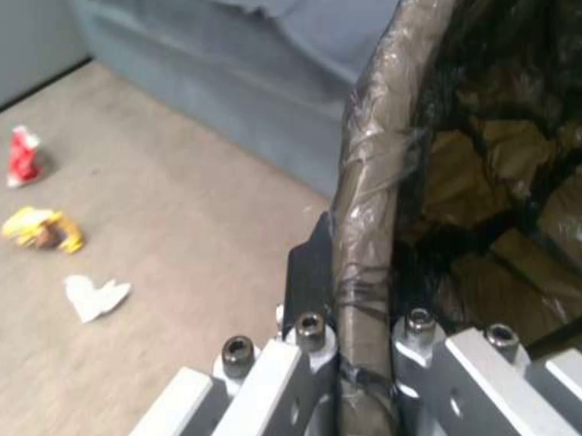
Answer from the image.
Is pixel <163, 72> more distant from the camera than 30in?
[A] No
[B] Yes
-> B
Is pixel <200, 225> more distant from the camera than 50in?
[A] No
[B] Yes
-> A
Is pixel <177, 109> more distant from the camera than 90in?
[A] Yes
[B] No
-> B
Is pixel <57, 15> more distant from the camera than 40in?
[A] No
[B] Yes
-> B
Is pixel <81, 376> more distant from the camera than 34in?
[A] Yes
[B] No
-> B
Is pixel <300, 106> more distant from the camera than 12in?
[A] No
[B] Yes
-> B
